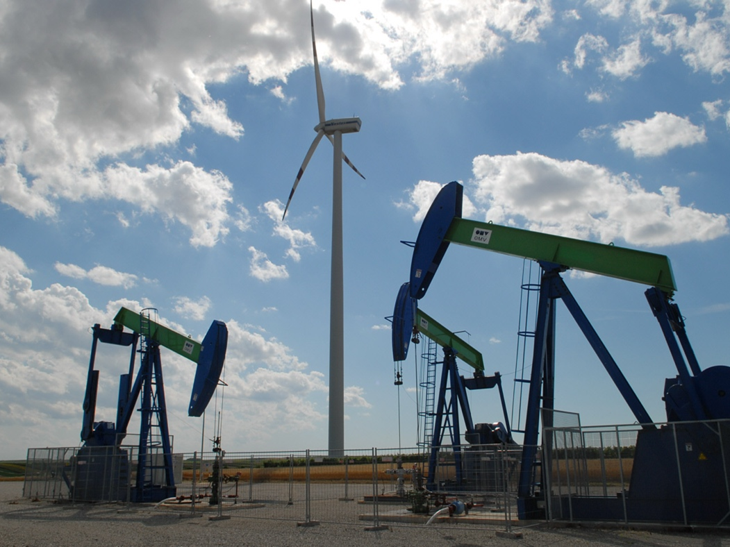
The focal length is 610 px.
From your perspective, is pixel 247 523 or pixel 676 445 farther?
pixel 247 523

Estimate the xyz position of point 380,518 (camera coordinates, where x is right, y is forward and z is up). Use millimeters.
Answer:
(364, 13723, -5553)

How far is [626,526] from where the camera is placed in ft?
37.1

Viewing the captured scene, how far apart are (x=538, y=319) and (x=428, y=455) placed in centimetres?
743

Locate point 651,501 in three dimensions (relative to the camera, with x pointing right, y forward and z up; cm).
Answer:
(534, 1123, -425)

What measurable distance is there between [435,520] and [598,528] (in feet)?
10.8

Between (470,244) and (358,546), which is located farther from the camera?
(470,244)

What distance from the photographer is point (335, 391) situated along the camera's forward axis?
2715cm

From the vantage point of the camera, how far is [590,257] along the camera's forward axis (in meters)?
12.9

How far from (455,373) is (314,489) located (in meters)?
6.60

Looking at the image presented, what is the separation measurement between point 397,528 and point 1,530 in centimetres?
830

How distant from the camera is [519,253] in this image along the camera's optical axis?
13.8 meters

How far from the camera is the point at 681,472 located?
10.9 metres

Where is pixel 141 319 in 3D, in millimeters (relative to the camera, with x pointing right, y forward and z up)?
(-8017, 21889, -1655)

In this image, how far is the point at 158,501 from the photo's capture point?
19886mm

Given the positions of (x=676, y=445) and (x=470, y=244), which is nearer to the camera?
(x=676, y=445)

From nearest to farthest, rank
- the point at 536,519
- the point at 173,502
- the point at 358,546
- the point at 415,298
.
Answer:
the point at 358,546
the point at 536,519
the point at 415,298
the point at 173,502

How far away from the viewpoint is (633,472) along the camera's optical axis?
37.6ft

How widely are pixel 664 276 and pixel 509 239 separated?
340 cm

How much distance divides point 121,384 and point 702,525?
18.7 meters

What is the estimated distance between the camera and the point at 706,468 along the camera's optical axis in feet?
35.5

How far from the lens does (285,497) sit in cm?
2170

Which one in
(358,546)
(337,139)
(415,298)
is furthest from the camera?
(337,139)
